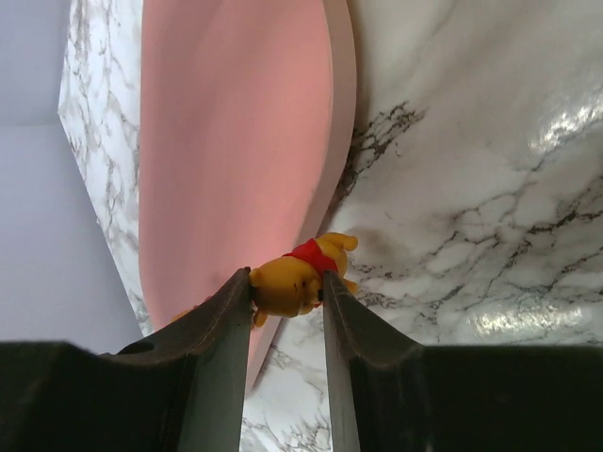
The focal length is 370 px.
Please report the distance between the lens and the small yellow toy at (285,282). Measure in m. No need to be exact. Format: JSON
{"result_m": 0.14}
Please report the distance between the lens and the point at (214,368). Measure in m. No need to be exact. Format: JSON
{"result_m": 0.08}
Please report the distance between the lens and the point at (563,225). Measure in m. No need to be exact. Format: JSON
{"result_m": 0.12}
